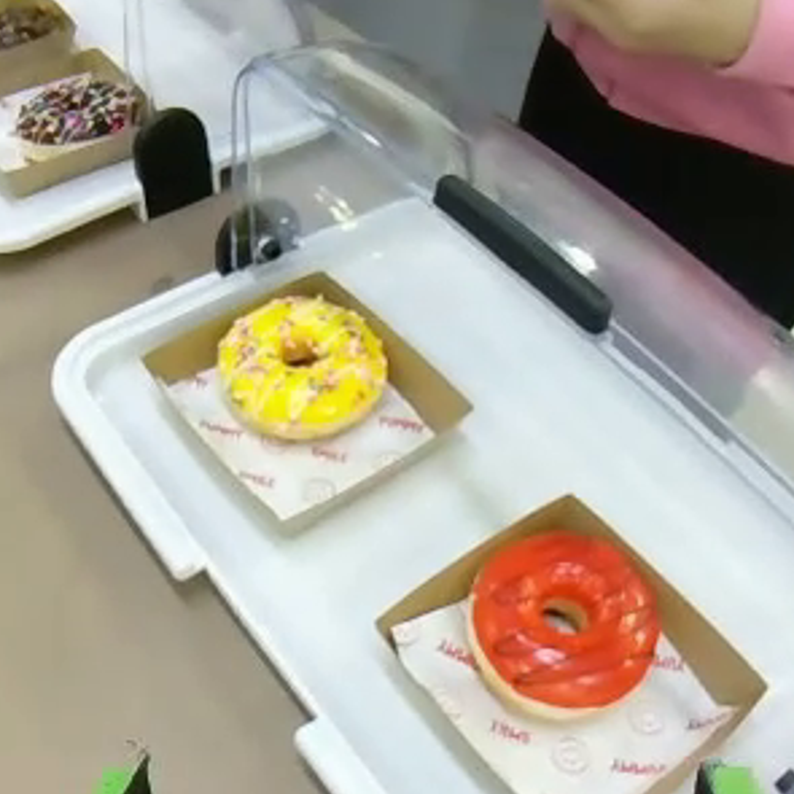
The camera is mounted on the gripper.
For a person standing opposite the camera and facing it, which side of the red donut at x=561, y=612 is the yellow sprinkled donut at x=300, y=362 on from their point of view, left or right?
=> right
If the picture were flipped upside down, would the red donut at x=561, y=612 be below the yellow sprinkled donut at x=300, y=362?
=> no
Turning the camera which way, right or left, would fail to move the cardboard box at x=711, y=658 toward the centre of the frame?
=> left
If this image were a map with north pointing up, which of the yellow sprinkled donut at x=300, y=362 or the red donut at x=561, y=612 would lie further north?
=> the yellow sprinkled donut
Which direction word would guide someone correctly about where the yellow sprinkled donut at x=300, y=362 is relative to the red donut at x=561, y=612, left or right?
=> left
